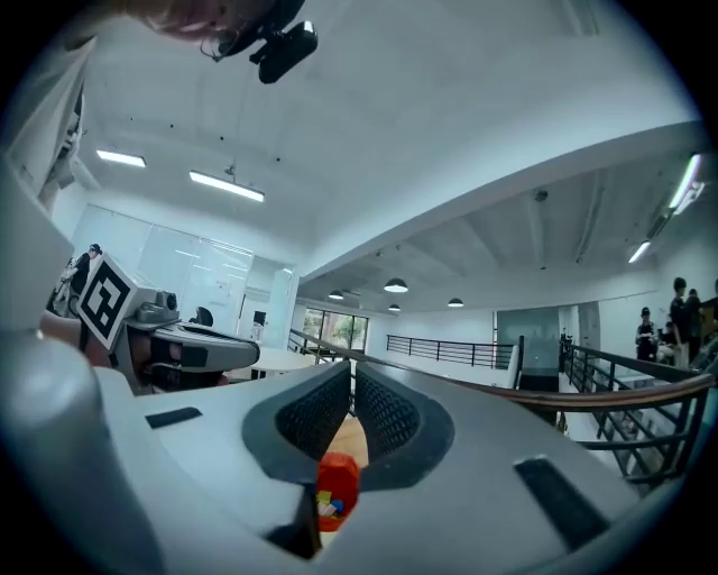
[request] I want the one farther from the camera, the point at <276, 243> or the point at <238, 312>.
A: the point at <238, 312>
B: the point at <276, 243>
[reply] B
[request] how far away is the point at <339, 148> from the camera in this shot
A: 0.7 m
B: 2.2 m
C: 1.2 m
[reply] B
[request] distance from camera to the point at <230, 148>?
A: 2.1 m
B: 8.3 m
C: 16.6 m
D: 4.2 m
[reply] A
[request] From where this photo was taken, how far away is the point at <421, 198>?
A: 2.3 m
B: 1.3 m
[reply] B
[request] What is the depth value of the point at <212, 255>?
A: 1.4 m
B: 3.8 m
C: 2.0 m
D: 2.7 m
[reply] D
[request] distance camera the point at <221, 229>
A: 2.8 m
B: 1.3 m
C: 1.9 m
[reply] A
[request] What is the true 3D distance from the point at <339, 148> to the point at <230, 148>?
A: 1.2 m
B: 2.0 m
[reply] B
